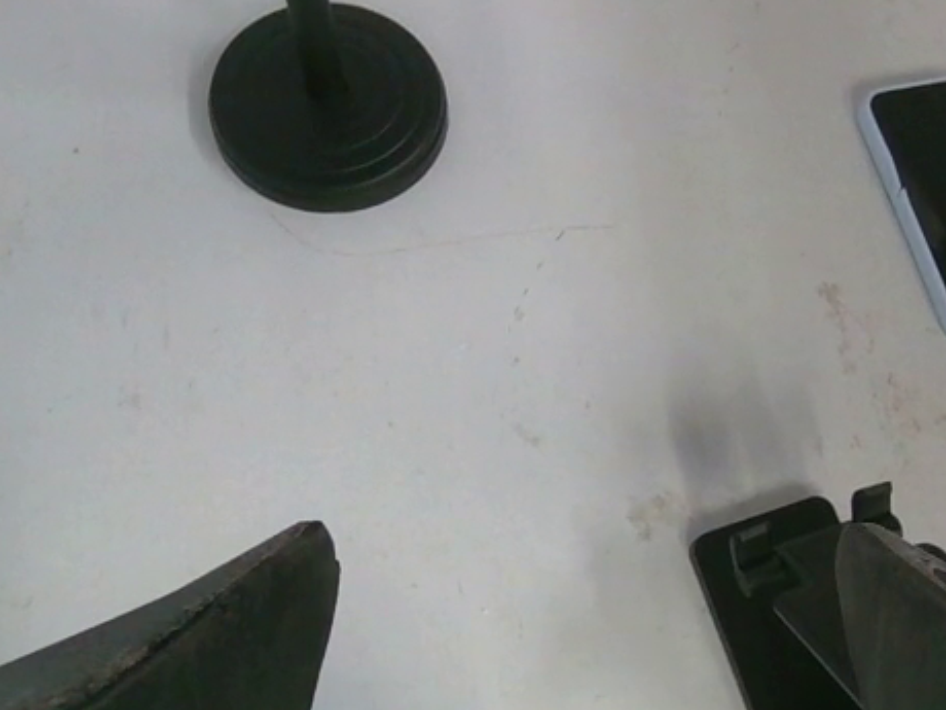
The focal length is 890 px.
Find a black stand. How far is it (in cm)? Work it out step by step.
Location: (328, 95)
Edges: (247, 29), (408, 186)
Size in pixels = sqrt((408 - 247)**2 + (186 - 29)**2) = 225 px
Real size ~ 11.0 cm
Distance from the camera = focal length * real size / size in pixels = 890 * 11.0 / 225 = 43.5 cm
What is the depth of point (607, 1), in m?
0.480
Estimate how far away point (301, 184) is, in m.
0.411
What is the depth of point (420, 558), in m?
0.379
